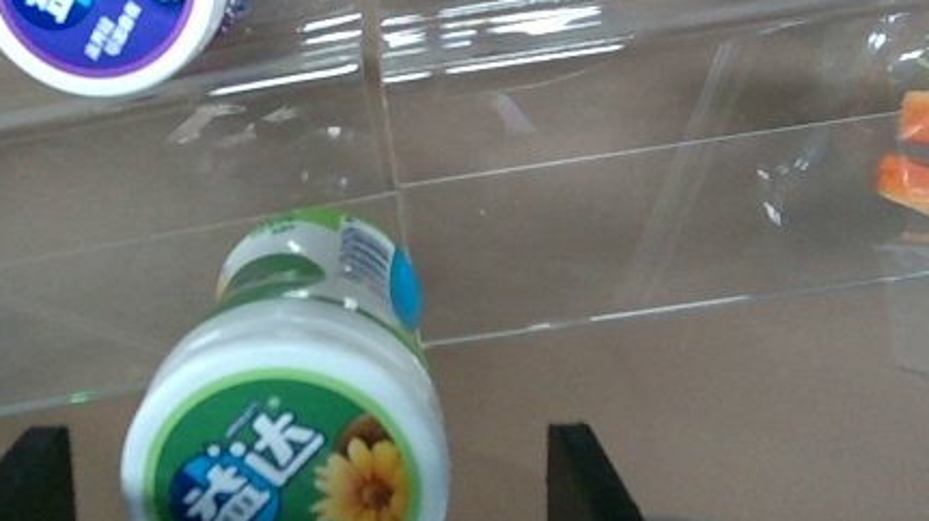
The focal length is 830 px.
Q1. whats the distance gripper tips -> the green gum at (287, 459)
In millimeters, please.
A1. roughly 20 millimeters

